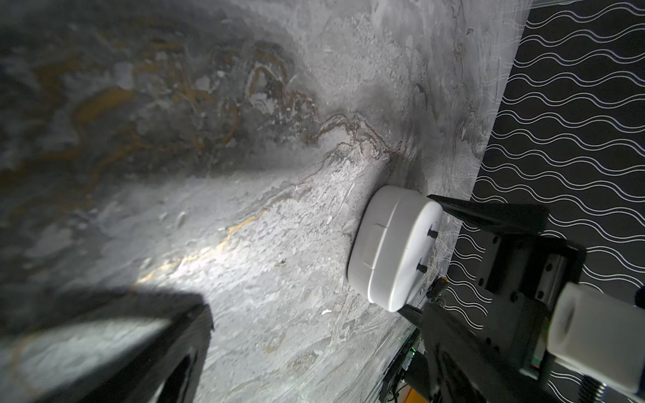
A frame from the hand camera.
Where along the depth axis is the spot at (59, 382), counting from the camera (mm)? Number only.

67

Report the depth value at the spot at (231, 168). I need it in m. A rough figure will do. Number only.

0.09

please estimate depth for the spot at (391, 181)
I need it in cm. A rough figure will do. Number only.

20

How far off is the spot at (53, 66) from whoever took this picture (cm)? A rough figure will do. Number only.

5

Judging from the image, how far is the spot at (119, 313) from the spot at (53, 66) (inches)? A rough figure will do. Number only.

3

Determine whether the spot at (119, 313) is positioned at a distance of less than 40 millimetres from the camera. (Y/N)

N

